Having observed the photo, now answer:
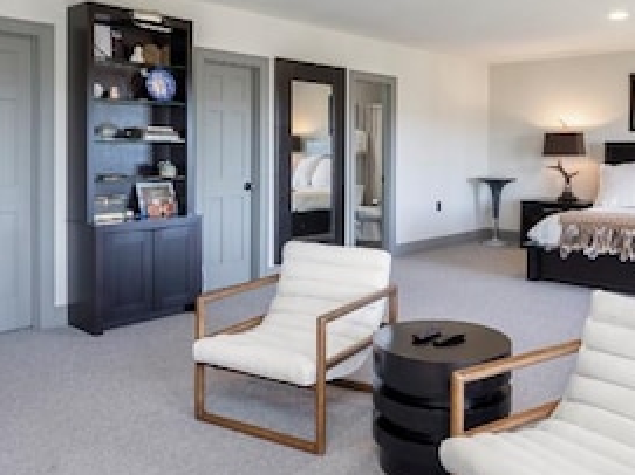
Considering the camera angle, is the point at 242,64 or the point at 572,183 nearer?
the point at 242,64

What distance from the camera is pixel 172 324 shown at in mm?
5058

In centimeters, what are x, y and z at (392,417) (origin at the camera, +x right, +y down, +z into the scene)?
(30, 69, 277)

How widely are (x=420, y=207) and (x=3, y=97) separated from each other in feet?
16.8

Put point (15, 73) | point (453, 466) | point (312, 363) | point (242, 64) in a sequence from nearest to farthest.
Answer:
point (453, 466) → point (312, 363) → point (15, 73) → point (242, 64)

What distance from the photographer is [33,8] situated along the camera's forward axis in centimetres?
455

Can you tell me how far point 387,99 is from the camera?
7706 mm

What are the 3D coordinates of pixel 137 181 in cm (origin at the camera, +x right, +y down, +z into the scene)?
(-139, -46, 520)

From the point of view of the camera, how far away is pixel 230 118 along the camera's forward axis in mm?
6034

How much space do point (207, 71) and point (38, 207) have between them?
187cm

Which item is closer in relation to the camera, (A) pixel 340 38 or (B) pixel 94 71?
(B) pixel 94 71

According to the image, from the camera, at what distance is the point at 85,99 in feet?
15.3

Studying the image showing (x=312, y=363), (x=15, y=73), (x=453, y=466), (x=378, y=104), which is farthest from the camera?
(x=378, y=104)

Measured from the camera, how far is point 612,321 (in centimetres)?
242

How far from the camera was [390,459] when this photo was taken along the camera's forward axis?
280 cm

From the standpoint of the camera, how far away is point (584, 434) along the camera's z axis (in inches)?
89.4

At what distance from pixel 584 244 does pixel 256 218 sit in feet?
9.96

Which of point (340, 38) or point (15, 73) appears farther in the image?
point (340, 38)

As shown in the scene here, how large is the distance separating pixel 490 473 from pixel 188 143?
12.5 ft

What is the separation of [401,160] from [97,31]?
413 centimetres

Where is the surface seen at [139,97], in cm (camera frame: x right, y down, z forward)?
(-139, -112, 514)

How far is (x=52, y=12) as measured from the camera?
4646 mm

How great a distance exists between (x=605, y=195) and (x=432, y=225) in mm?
2146
